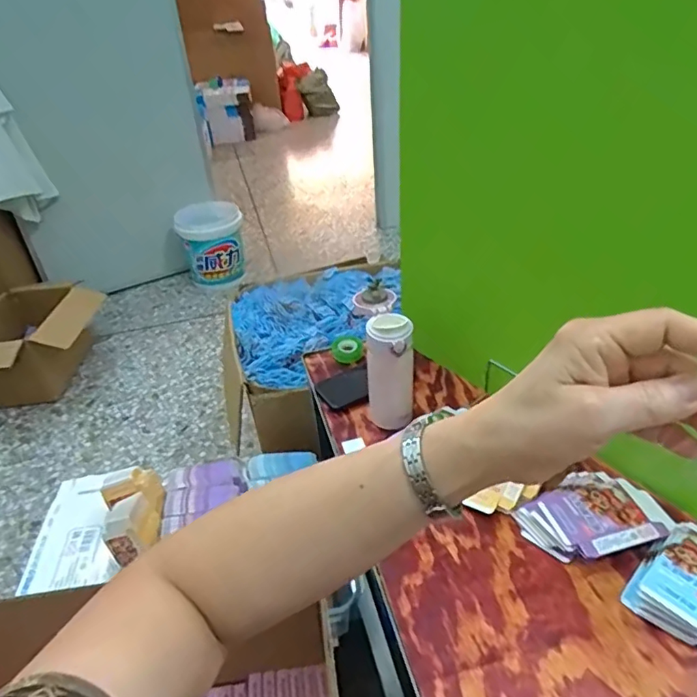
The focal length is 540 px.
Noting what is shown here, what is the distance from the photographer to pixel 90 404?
1.910 m

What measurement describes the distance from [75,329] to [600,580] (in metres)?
1.764

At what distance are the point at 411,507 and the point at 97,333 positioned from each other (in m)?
2.297

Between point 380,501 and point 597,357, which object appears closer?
point 597,357

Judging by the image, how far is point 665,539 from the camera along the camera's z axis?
2.092ft

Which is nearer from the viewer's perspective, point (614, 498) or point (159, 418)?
point (614, 498)

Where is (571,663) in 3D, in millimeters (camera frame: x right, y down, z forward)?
(228, 321, 548)

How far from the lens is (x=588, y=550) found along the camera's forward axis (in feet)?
2.048

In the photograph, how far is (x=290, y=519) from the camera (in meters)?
0.302

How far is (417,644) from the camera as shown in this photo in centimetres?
57.3

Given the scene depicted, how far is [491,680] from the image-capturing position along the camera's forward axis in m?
0.541

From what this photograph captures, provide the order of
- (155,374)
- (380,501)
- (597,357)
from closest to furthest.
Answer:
(597,357) → (380,501) → (155,374)

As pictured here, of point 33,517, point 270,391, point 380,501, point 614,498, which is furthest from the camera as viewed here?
point 33,517

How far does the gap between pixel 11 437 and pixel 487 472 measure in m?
1.980

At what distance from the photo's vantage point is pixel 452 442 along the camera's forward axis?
0.954ft

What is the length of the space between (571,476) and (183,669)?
0.593 metres

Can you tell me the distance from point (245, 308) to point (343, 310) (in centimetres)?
24.8

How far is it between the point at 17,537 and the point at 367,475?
1.559 meters

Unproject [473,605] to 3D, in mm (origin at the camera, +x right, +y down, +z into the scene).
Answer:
(140, 288, 602)

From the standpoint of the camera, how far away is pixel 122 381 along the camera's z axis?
79.20 inches

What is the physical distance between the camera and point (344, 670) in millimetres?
1162

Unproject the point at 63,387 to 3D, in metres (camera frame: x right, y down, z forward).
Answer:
(-1.100, 0.151, 2.072)
